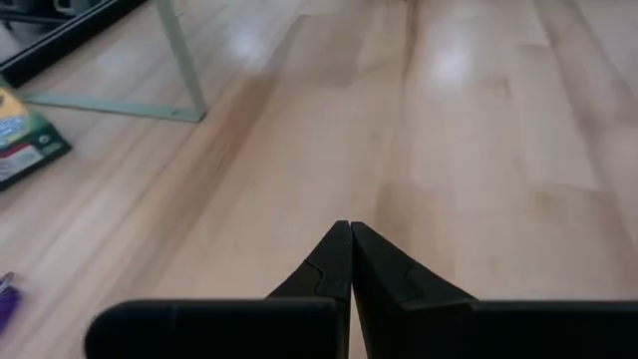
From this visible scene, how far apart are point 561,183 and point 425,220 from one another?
0.314 feet

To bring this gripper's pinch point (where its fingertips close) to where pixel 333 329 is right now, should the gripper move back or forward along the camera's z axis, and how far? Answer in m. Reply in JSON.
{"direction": "back", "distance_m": 0.073}

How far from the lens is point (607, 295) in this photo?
15.9 cm

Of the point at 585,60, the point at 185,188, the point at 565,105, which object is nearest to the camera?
the point at 185,188

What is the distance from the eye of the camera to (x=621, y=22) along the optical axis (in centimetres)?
33.7

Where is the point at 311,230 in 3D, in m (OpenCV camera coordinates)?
(-0.006, 0.029, 0.196)

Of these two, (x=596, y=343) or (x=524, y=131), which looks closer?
(x=596, y=343)

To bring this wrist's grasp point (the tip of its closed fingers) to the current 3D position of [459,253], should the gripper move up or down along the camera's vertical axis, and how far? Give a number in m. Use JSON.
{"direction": "down", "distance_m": 0.021}

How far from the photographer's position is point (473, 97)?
27.1 cm

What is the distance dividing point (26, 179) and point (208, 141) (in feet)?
0.456

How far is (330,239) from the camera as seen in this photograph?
0.293 feet

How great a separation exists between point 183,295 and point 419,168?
6.56 inches

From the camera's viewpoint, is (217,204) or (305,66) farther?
(305,66)

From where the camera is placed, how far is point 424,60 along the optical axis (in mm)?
315

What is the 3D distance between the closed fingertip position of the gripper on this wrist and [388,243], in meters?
0.024

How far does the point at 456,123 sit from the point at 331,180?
0.370ft

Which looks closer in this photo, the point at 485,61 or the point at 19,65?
the point at 485,61

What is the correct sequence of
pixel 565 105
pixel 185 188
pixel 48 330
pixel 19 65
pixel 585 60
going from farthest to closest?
pixel 19 65, pixel 585 60, pixel 565 105, pixel 185 188, pixel 48 330

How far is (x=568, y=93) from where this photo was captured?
267mm

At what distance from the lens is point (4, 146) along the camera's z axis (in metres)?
0.230

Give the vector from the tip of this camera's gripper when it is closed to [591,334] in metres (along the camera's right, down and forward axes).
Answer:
(0.020, -0.002, -0.074)

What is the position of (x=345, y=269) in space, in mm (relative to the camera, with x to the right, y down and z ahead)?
(5, 19, 71)

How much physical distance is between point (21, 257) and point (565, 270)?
315mm

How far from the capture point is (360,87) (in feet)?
0.961

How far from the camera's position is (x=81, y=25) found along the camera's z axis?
0.393 meters

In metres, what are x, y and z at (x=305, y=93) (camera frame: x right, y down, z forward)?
(-0.015, -0.081, 0.292)

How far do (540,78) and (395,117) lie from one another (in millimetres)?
142
